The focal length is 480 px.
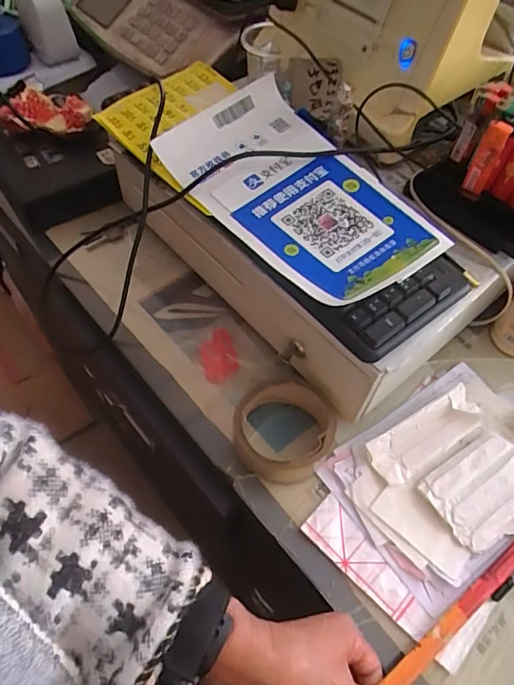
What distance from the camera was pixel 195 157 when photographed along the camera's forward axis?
0.46m

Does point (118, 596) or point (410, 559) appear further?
point (410, 559)

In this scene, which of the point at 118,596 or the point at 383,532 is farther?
the point at 383,532

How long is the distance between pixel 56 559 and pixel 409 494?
0.966 feet

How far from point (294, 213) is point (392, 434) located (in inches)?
8.78

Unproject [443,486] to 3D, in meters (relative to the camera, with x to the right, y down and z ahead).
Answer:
(0.166, 0.129, 0.428)

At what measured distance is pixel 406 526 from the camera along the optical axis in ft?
1.36

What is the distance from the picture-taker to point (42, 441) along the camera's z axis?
316mm

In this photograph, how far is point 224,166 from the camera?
1.519 ft

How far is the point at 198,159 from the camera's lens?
459 millimetres

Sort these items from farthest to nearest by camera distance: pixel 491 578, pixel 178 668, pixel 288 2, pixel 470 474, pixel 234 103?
1. pixel 288 2
2. pixel 234 103
3. pixel 470 474
4. pixel 491 578
5. pixel 178 668

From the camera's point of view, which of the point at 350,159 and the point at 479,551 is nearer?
the point at 479,551

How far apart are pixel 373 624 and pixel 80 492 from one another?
254mm

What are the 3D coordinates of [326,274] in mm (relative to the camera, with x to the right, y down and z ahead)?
(59, -58, 404)

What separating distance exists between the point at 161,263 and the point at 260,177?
0.581 feet

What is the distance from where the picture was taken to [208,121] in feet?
1.59

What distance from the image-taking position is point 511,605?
0.40m

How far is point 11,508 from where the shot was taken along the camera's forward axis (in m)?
0.29

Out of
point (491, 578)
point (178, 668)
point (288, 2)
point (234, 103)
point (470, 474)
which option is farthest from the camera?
point (288, 2)

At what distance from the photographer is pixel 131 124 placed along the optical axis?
521 mm

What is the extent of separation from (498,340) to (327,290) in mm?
261

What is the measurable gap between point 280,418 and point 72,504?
22.1cm

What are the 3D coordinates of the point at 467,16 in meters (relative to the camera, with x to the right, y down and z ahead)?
(0.186, -0.289, 0.424)
